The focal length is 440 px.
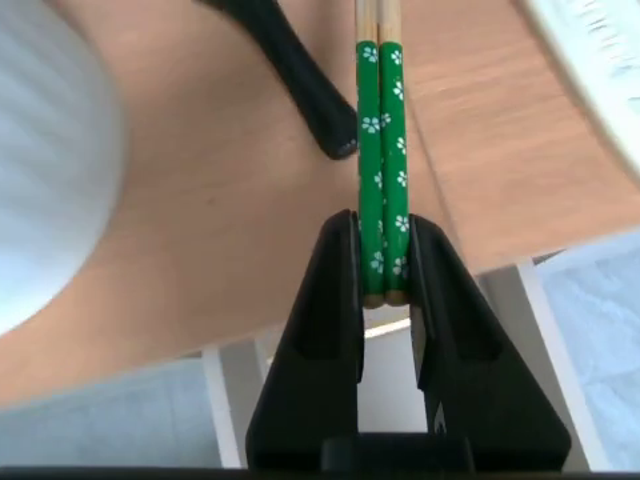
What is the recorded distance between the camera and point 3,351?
0.642 feet

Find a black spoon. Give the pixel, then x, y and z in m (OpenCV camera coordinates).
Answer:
(287, 70), at (-0.015, -0.080, 0.207)

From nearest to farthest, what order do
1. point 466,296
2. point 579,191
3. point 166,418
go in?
point 466,296 → point 579,191 → point 166,418

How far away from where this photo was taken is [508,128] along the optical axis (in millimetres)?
188

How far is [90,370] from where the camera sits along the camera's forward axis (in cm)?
19.0

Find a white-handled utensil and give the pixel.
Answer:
[618,80]

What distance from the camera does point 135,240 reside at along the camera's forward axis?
0.658 ft

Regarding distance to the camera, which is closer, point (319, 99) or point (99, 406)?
point (319, 99)

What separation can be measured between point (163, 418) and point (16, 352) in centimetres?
83.8

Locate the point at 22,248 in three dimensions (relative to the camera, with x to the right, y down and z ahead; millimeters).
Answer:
(-118, 3, 182)

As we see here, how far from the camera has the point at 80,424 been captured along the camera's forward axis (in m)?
0.969

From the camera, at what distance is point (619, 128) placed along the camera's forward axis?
6.99 inches

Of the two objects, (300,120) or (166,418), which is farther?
(166,418)

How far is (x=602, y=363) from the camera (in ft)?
2.671

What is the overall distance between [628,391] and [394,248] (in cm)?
93.0

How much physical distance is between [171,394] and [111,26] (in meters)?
0.868

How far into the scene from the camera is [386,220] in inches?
4.92

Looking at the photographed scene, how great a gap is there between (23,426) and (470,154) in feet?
3.795

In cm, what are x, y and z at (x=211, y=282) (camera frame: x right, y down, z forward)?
(-4.6, 1.8, 19.1)
